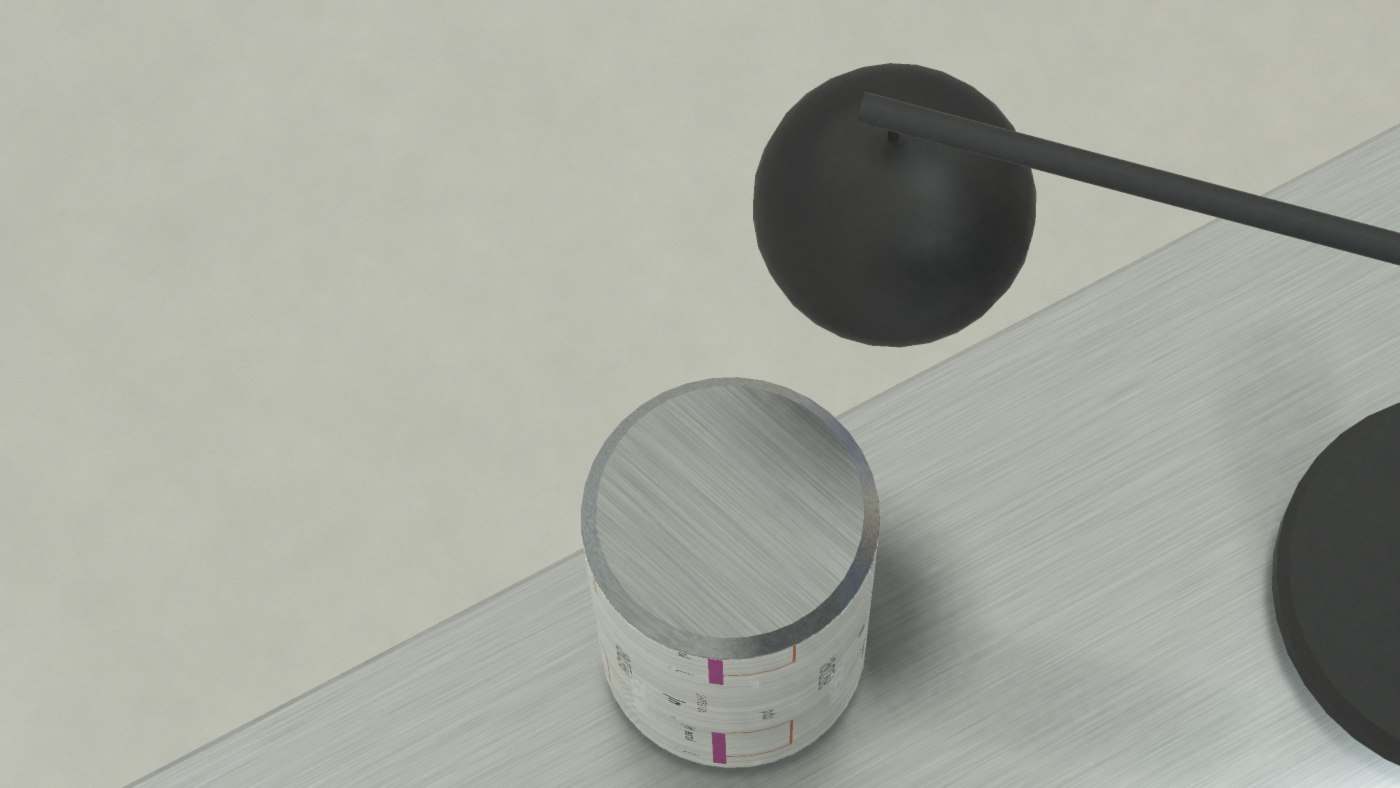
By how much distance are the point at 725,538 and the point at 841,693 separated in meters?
0.09

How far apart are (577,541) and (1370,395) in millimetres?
801

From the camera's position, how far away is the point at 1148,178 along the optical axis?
2.120 feet

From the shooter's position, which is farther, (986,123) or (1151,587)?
(1151,587)

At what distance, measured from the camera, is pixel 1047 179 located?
1674 millimetres

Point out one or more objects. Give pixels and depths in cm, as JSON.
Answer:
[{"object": "ball", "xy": [889, 212], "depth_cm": 66.0}]

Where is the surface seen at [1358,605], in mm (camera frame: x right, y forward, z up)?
(182, 804, -58)

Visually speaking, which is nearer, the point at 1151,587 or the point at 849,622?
the point at 849,622

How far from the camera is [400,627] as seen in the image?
157.9 centimetres

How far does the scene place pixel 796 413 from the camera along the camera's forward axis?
2.381 ft

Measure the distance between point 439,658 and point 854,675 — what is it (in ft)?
0.39

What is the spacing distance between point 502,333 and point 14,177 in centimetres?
30.3

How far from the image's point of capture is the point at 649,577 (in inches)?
27.95

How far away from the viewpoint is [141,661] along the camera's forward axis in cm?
157.4

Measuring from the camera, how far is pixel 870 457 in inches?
33.01

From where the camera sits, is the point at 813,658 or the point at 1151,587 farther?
the point at 1151,587

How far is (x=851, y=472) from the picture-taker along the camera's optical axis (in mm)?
719

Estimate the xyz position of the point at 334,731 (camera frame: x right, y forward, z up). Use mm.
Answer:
(-102, 811, -94)
